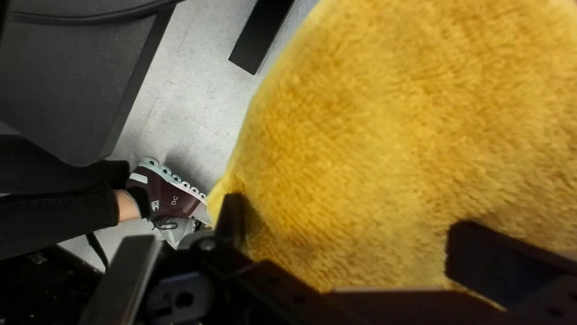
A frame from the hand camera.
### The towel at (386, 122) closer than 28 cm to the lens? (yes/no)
Yes.

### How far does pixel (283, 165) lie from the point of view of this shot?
About 13.1 cm.

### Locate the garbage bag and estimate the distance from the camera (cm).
No garbage bag in this image.

